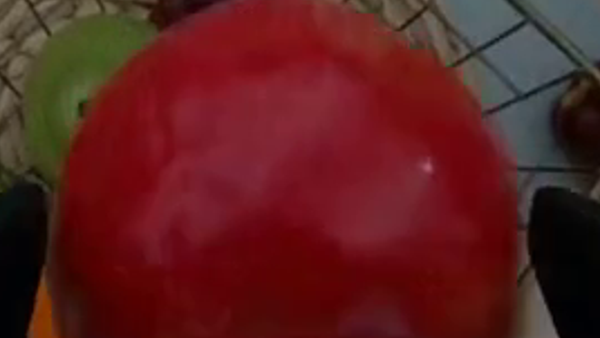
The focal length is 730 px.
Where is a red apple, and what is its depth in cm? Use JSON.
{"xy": [285, 240], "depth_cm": 8.6}
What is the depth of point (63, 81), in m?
0.276
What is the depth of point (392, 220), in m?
0.087
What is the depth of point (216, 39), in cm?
10.0
